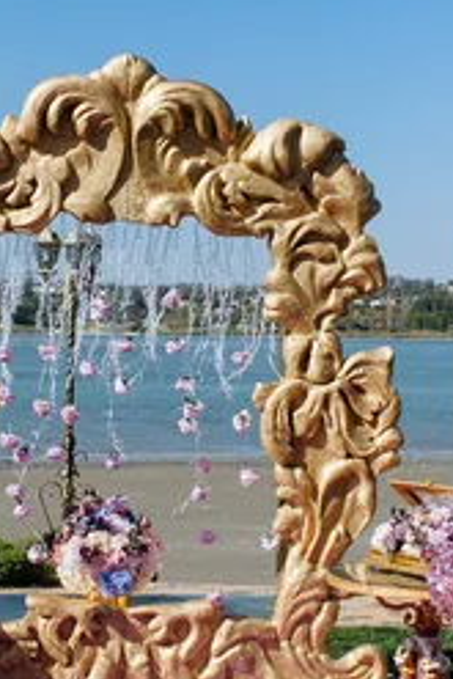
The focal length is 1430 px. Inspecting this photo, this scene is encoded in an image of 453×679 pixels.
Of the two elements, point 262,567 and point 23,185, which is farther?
point 262,567

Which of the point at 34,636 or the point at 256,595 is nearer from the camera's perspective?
the point at 34,636

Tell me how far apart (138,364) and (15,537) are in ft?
23.4

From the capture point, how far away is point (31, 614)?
8.16 metres

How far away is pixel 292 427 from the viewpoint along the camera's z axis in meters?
8.19

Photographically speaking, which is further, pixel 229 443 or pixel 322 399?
pixel 229 443

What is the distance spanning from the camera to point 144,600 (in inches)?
441

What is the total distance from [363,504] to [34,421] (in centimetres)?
2846

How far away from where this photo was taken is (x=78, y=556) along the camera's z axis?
816 centimetres

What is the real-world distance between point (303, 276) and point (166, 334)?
1.64 meters

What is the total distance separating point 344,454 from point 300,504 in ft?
1.26

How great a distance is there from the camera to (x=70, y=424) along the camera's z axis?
10.2 m

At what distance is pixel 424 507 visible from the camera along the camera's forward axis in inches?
296

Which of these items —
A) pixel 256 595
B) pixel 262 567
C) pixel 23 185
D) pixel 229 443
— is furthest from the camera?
pixel 229 443

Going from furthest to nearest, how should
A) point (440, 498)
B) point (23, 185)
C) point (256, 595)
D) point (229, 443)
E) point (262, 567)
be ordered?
point (229, 443) → point (262, 567) → point (256, 595) → point (440, 498) → point (23, 185)

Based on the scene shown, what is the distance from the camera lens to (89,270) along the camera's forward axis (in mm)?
9781

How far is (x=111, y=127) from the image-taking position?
26.1 ft

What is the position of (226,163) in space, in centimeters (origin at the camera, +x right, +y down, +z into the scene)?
(0, -100, 809)

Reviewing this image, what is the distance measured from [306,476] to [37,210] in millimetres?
2162

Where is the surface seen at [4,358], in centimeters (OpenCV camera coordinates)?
(-134, 12, 859)

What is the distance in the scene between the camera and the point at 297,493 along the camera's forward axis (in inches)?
325

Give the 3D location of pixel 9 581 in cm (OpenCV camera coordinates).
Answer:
(-195, 217, 1285)

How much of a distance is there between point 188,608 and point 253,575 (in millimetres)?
6311
